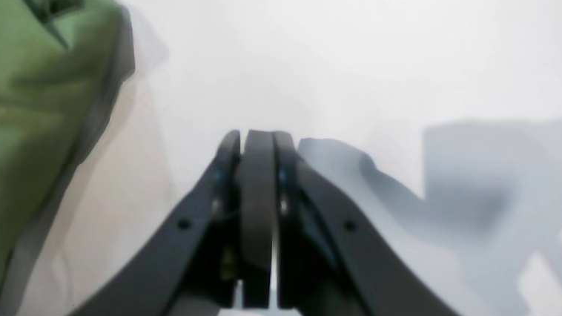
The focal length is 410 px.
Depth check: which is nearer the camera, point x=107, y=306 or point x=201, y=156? point x=107, y=306
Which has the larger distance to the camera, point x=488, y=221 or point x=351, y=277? point x=488, y=221
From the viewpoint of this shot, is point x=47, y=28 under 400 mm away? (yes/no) yes
